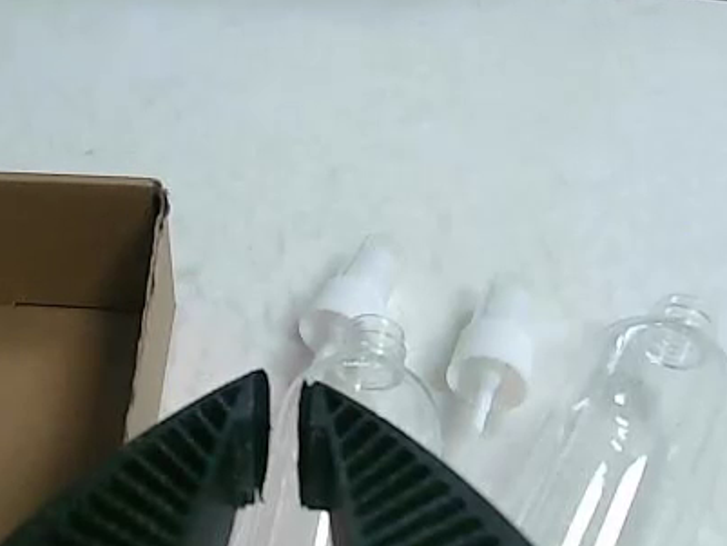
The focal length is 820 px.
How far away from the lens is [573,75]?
1.373 ft

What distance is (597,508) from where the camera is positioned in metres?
0.250

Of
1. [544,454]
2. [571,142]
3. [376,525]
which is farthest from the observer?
[571,142]

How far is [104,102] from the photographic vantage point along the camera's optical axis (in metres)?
0.373

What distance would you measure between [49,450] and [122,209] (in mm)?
77

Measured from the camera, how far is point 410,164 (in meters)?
0.359

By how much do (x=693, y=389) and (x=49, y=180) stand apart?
219 millimetres

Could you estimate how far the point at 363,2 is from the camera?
0.454 metres

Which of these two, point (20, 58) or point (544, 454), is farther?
point (20, 58)

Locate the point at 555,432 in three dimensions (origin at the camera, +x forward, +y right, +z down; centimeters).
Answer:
(26.7, 6.2, 5.1)

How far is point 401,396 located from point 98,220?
11.2cm

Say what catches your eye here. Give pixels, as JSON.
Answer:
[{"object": "clear bottle", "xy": [358, 380]}]

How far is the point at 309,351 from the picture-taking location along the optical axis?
0.281 metres

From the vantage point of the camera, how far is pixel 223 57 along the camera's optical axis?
40.8 cm

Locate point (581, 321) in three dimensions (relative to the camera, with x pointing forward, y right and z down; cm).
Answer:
(30.2, 7.9, 1.8)

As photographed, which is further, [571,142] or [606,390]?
[571,142]

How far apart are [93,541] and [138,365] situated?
0.117 meters

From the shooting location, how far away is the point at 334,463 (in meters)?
0.115
